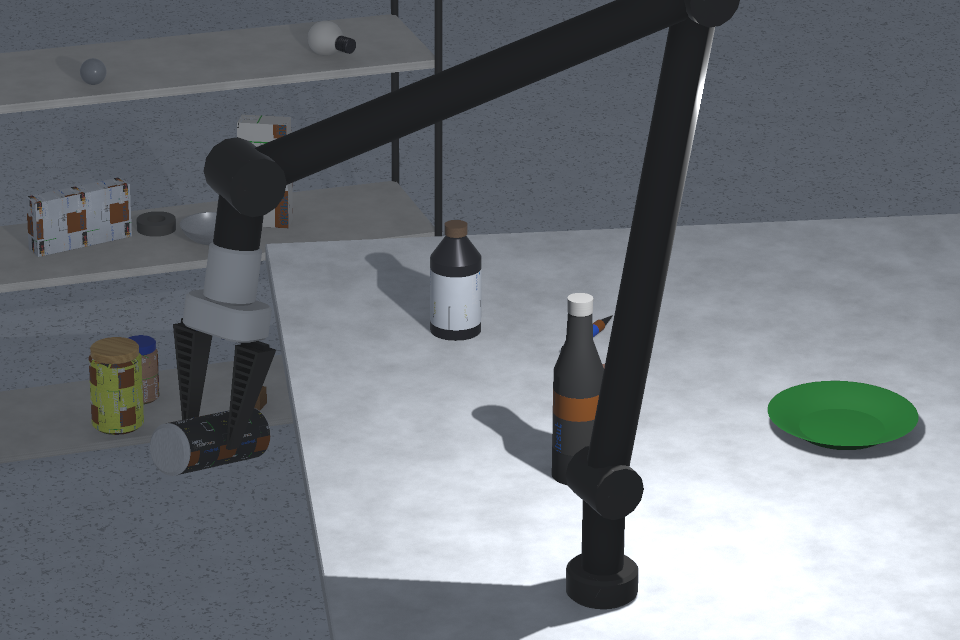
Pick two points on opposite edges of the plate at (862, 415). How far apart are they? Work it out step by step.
Actual span ~ 18.3 cm
Edges: (769, 415), (918, 415)
Span in pixels = 918 - 769 = 149 px
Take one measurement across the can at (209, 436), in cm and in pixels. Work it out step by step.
Actual span ~ 5.2 cm
Edges: (205, 415), (215, 466)
Span in pixels = sqrt((215 - 205)**2 + (466 - 415)**2) = 52 px
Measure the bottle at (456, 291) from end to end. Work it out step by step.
Actual span ~ 15.9 cm
Edges: (456, 220), (456, 340)
Span in pixels = 340 - 220 = 120 px
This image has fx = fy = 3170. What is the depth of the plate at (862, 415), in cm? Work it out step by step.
Distance = focal length * actual span / span in pixels = 3170 * 18.3 / 149 = 389.3 cm
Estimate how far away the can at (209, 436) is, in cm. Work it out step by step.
Distance = focal length * actual span / span in pixels = 3170 * 5.2 / 52 = 317.0 cm
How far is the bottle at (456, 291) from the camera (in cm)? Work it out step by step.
Distance = focal length * actual span / span in pixels = 3170 * 15.9 / 120 = 420.0 cm
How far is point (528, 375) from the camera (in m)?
4.048
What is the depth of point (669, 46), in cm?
329.7
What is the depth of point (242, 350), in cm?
315.9
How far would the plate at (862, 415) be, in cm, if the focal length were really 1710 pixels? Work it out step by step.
Distance = focal length * actual span / span in pixels = 1710 * 18.3 / 149 = 210.0 cm
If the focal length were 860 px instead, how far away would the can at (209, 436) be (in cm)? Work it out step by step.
Distance = focal length * actual span / span in pixels = 860 * 5.2 / 52 = 86.0 cm
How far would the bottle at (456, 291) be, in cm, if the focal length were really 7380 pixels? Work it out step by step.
Distance = focal length * actual span / span in pixels = 7380 * 15.9 / 120 = 977.9 cm
